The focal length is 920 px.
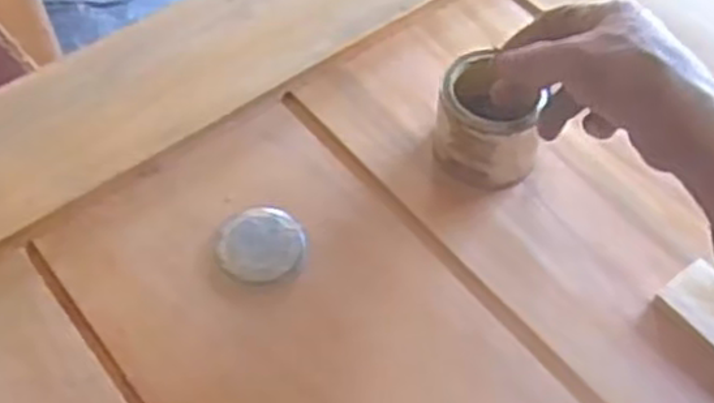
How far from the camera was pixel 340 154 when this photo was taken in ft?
2.130

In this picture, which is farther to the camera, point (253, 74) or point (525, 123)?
point (253, 74)

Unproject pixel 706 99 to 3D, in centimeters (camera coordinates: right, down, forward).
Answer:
(17.5, -5.1, 46.3)

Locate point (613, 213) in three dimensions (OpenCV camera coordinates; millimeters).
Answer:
(172, 8, 622)

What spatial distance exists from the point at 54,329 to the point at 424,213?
247 millimetres

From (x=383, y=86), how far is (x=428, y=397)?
25.5cm

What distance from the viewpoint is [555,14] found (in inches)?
22.11

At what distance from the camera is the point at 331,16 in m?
0.709

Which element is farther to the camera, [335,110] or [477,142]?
[335,110]

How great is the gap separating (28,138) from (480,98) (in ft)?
1.012

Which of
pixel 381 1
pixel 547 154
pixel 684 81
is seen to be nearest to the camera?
pixel 684 81

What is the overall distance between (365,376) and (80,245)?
0.208 m

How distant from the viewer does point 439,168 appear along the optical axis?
0.642m

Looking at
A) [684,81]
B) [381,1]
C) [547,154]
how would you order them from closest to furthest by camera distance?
[684,81], [547,154], [381,1]

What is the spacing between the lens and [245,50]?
685 mm

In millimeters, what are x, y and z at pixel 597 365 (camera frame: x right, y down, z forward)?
(143, 98, 553)

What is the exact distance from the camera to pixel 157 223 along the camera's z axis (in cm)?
61.3

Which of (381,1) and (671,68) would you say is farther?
(381,1)

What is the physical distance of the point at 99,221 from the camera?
0.611 m

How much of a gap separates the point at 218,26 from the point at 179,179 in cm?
13.6

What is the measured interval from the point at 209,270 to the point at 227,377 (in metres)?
0.077

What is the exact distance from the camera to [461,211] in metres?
0.617

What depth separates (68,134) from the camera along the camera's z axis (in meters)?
0.633
